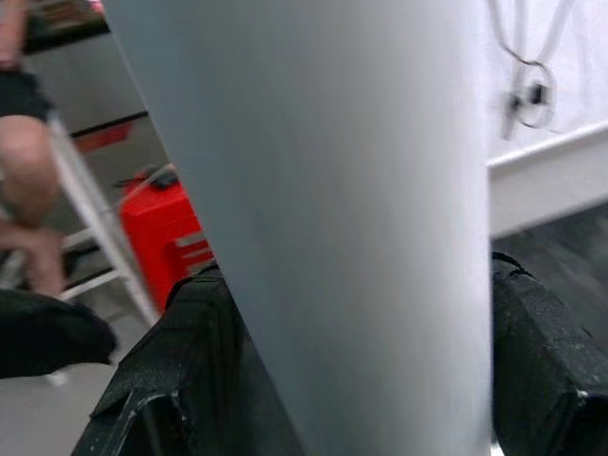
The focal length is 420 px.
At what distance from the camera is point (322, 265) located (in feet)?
0.180

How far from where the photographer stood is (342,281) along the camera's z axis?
0.181 ft

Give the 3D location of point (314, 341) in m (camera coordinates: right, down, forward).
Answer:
(0.001, 0.016, 0.060)

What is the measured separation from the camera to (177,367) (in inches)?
2.49

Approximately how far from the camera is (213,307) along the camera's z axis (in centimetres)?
7.4

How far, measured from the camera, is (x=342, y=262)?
5.4 cm

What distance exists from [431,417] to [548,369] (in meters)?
0.019

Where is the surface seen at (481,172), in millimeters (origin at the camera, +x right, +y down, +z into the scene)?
(25, -8, 58)

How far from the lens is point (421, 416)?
64mm

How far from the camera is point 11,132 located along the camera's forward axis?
3.088ft

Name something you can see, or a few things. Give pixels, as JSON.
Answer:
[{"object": "red container", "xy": [161, 230]}]

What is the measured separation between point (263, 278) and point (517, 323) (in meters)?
0.043

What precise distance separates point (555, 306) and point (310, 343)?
1.66 inches

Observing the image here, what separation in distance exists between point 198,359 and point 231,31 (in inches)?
1.92

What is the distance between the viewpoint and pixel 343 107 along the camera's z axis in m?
0.048
